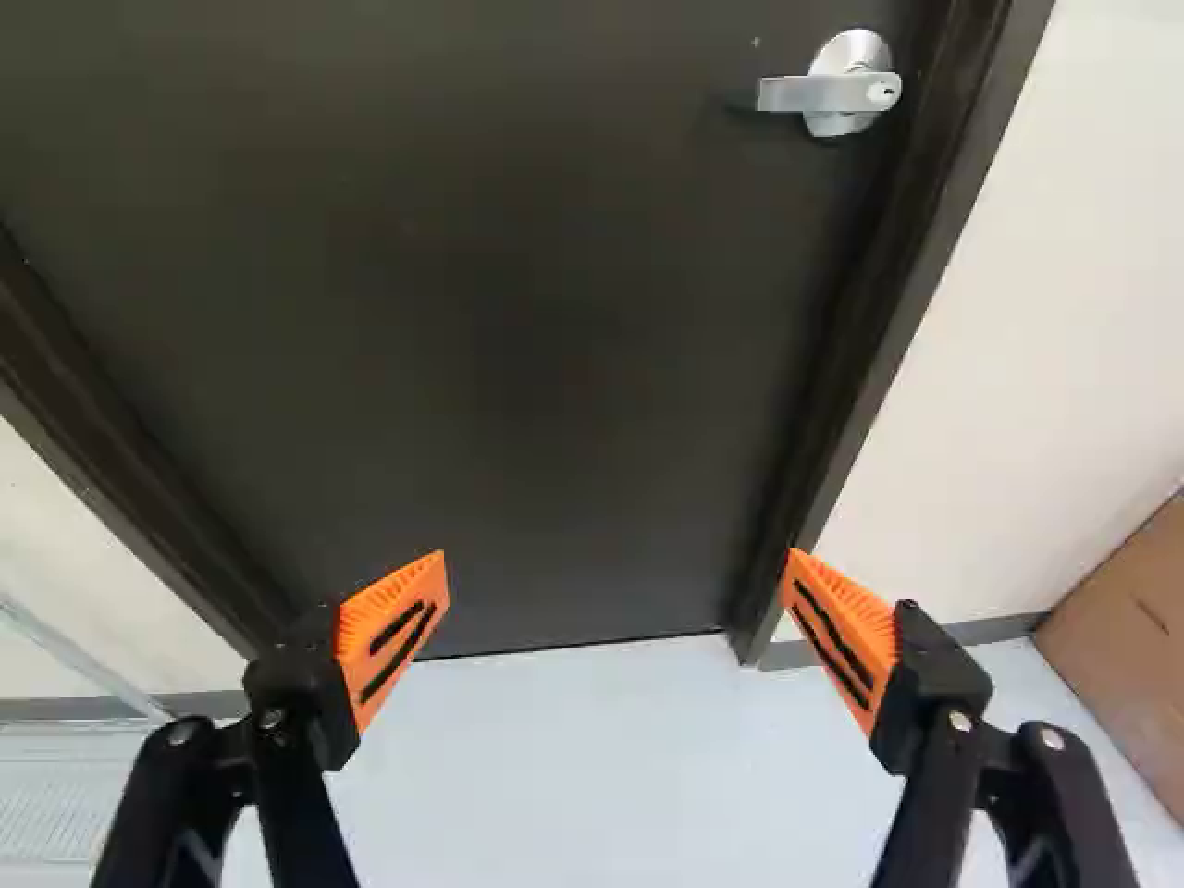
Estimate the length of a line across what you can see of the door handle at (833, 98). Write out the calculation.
True size ≈ 7.5 cm
Opposite edges: (812, 62), (853, 132)
Apparent size = √((853 − 812)² + (132 − 62)²) = 81 px
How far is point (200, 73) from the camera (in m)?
0.367
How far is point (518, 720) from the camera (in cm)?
92.6
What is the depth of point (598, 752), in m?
0.882
